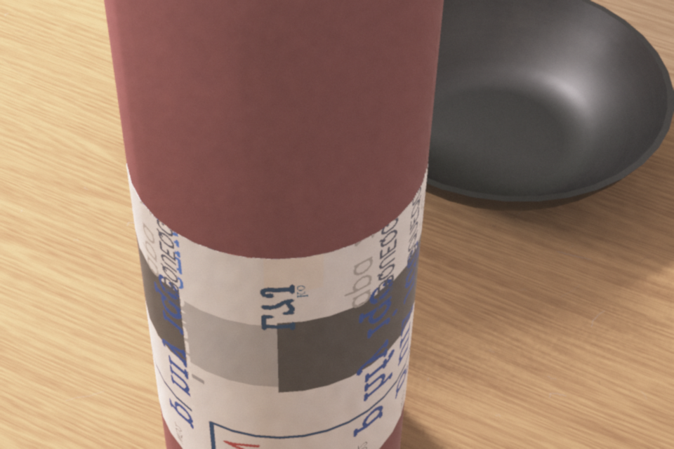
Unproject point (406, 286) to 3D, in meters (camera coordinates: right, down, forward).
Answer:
(0.021, 0.019, 0.395)

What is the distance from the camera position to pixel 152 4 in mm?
298

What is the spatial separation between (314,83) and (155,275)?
102 millimetres

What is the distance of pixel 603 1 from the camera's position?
2.06 meters

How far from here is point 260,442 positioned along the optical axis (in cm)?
41.4

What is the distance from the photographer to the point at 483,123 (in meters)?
0.61

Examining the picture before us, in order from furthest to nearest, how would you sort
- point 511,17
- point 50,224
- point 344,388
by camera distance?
point 511,17 > point 50,224 > point 344,388

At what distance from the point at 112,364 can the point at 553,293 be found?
185 mm

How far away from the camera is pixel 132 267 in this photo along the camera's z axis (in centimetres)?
55.1

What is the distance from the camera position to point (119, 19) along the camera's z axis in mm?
315

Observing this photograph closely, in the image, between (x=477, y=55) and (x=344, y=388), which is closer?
(x=344, y=388)

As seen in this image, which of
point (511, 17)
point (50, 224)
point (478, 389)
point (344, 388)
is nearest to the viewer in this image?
point (344, 388)

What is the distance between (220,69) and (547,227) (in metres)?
0.30

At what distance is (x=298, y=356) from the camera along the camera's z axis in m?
0.38

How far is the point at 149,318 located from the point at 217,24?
0.14 meters

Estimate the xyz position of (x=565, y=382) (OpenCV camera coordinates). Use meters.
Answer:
(0.091, 0.063, 0.515)

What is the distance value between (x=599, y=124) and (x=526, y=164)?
4.2 centimetres

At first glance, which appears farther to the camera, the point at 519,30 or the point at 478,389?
the point at 519,30

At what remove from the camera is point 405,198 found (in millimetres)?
360

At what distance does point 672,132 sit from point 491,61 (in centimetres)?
9.4

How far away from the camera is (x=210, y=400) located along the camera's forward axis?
40.6 centimetres

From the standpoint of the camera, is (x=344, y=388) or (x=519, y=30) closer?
(x=344, y=388)

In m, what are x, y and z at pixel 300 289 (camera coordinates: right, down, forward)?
(-0.010, 0.018, 0.359)
